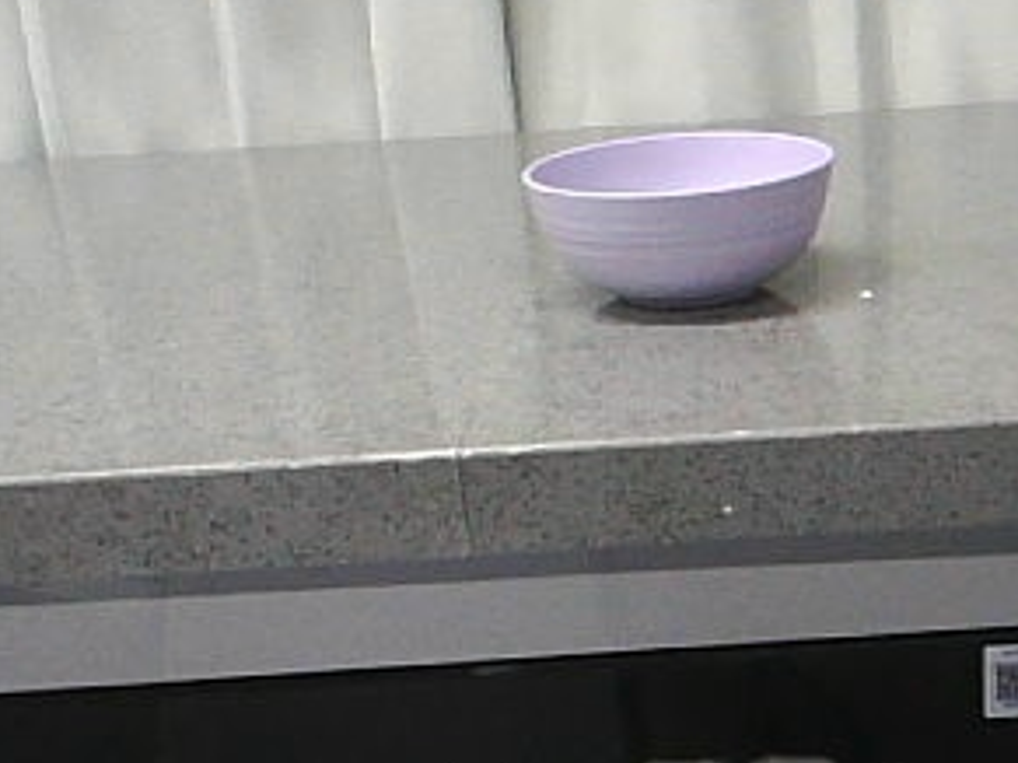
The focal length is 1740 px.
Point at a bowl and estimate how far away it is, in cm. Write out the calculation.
Position in the image: (666, 215)
Edge pixels: (539, 227), (818, 213)
Size in the image = sqrt((818 - 539)^2 + (227 - 213)^2) = 279 px
True size ≈ 11.6 cm
Distance from the camera = focal length * true size / size in the image = 1740 * 11.6 / 279 = 72.3 cm
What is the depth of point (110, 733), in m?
0.66
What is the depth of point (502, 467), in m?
0.60
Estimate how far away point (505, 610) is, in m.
0.63
